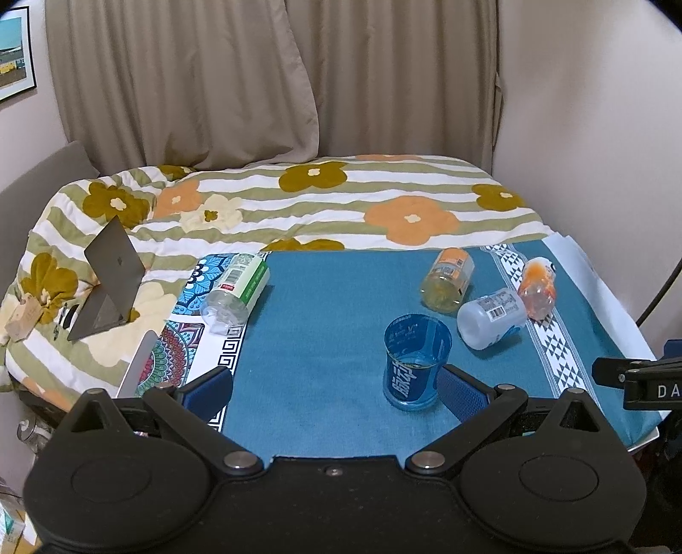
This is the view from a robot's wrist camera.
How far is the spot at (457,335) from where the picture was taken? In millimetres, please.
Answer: Around 391 millimetres.
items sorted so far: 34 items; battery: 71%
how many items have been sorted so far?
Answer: 34 items have been sorted so far.
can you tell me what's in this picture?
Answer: a robot's view of a table with a blue cloth holding a few plastic bottles and a blue container, with a bed and closed curtains behind it.
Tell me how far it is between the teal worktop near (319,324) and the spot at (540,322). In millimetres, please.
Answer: Roughly 319 millimetres.
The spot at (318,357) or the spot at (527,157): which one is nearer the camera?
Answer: Closer: the spot at (318,357)
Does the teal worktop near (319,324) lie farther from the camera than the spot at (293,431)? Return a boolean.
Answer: true
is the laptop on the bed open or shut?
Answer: the laptop is open.
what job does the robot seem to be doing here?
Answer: probably picking up bottles
